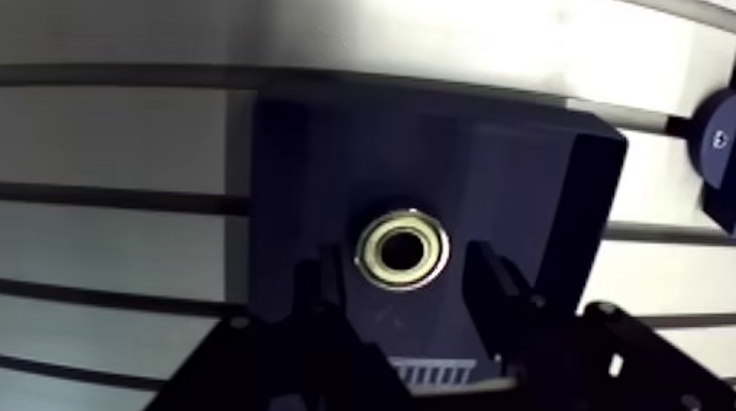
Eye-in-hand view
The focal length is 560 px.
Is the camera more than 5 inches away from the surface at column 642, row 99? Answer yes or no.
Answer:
yes
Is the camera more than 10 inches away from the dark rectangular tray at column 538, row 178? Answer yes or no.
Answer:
no
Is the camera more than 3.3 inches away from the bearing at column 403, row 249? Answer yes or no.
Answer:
yes
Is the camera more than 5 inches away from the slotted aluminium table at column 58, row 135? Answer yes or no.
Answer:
yes
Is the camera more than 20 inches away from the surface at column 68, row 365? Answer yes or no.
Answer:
no
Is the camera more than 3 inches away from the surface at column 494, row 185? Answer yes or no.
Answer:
yes
